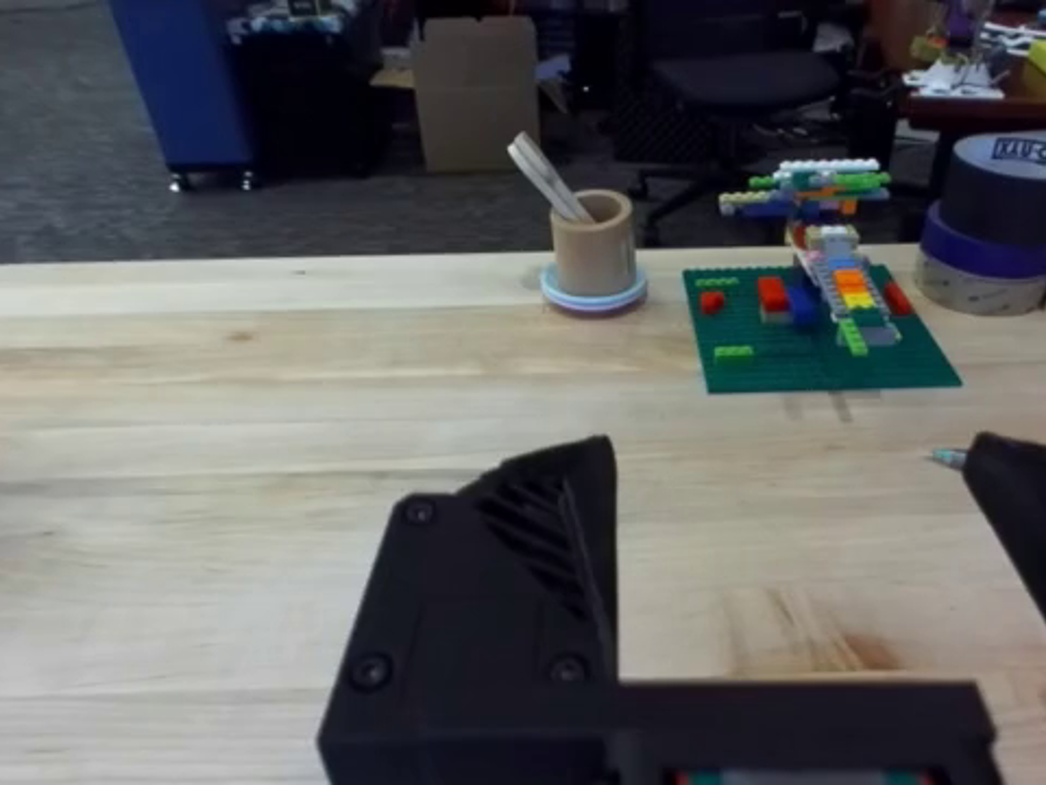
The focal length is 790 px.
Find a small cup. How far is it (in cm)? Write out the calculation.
Pixel: (598, 269)
Opposite edges: (588, 190), (598, 294)
Span in pixels = √((598 − 588)² + (294 − 190)²) = 104 px
True span ≈ 7.7 cm
Depth = focal length × true span / span in pixels = 790 × 7.7 / 104 = 58.5 cm
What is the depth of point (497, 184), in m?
3.154
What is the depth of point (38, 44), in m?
5.143
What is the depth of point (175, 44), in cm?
279.5
